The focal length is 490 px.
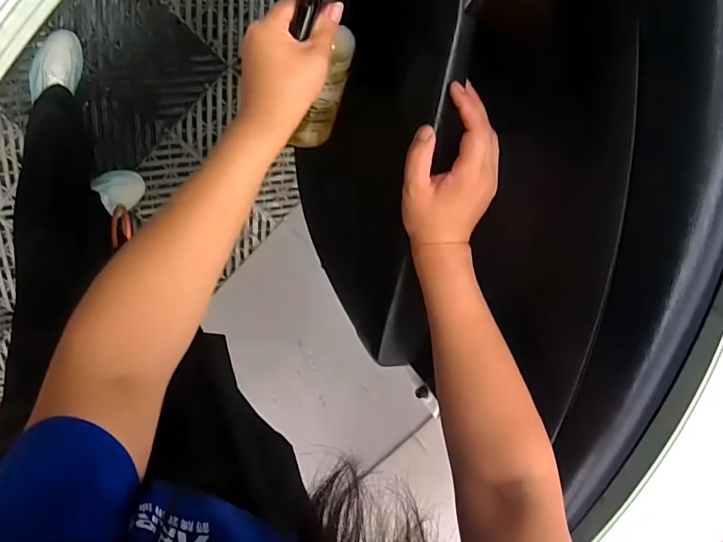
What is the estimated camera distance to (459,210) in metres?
0.413

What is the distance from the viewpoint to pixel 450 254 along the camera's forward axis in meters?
0.427

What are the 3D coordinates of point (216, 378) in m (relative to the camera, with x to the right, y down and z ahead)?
(-0.180, 0.138, 0.590)

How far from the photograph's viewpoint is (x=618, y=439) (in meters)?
0.391

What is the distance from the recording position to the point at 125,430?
0.882 ft

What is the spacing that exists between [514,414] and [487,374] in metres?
0.039

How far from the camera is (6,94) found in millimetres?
788

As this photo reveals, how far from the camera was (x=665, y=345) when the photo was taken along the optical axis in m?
0.339

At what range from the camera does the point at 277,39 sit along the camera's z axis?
34.2 centimetres

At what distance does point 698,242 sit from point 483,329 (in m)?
0.193

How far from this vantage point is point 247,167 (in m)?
0.344

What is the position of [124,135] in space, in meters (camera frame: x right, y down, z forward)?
(-0.522, -0.306, 0.974)

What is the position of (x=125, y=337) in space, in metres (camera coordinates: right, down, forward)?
(-0.146, 0.044, 0.280)

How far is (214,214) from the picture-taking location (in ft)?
1.071
